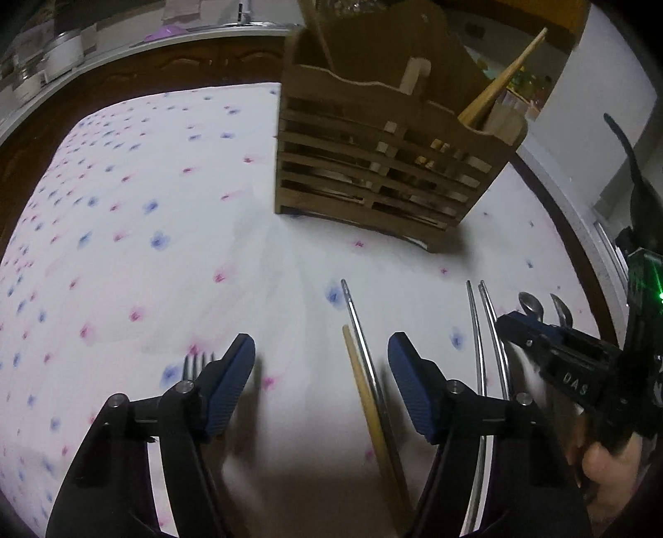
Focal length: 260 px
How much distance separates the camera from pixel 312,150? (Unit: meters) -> 0.149
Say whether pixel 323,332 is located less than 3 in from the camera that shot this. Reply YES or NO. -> NO.
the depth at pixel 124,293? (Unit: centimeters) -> 13.6
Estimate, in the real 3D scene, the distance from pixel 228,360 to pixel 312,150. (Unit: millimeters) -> 129
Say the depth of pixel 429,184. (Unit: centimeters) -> 15.5
